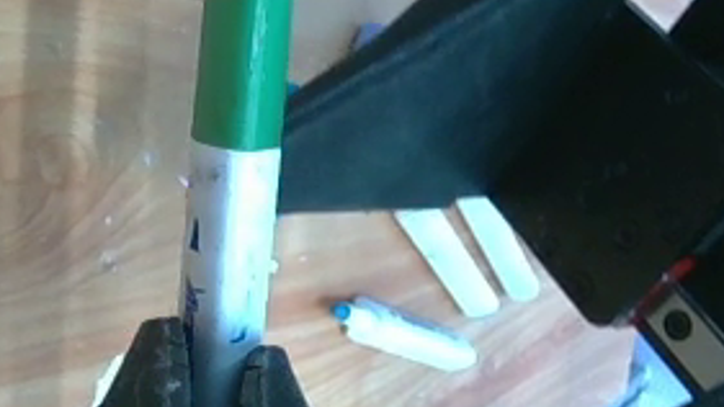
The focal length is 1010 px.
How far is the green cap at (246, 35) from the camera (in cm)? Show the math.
Actual size: about 1.2 cm
Opposite edges: (203, 31), (290, 39)
Size in pixels = sqrt((290 - 203)^2 + (39 - 31)^2) = 87 px
Depth = focal length * actual size / size in pixels = 1010 * 1.2 / 87 = 13.9 cm
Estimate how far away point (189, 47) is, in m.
0.212
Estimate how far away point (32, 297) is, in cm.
18.6
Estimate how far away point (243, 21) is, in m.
0.132
